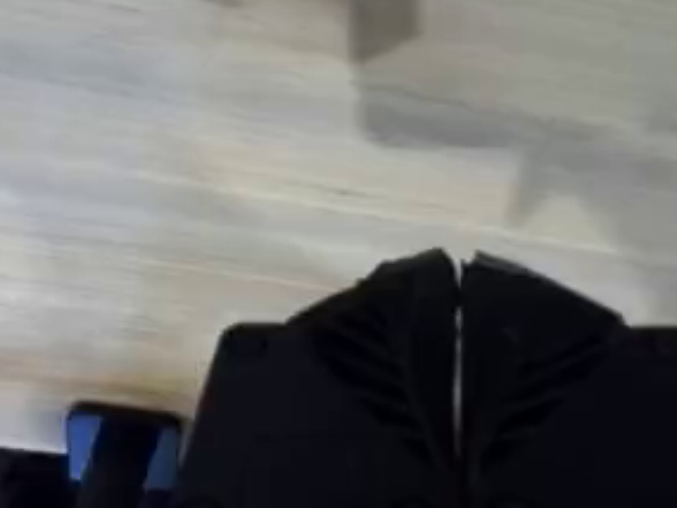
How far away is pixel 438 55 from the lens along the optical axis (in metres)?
0.257

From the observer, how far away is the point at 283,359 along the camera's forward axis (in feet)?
0.534

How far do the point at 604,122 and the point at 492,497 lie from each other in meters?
0.172

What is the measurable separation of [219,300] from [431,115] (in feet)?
0.379

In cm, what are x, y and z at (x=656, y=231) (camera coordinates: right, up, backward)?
(11.3, 0.8, -29.7)

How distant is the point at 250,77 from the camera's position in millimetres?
269

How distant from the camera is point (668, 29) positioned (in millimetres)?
244

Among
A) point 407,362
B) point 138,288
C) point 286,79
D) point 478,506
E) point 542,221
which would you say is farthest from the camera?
point 138,288

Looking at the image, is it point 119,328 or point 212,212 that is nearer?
point 212,212

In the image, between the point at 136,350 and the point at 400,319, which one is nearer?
the point at 400,319

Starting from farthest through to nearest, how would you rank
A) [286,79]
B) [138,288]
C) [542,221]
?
[138,288]
[542,221]
[286,79]

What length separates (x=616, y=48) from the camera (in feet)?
0.820

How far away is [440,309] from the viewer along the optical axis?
178mm

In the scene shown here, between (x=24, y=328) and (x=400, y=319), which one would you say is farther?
(x=24, y=328)

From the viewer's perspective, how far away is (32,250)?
326 millimetres

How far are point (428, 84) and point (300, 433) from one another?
148 millimetres

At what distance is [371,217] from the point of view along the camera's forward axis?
11.91 inches

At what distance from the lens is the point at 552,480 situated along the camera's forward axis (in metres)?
0.130

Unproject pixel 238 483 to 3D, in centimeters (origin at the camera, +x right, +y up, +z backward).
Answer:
(-1.5, -3.5, -13.9)

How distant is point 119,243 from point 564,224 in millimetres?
157

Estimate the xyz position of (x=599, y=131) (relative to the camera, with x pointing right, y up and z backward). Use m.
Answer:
(0.084, 0.039, -0.270)

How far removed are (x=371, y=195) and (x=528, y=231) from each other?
0.057 metres

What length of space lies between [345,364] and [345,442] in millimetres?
22
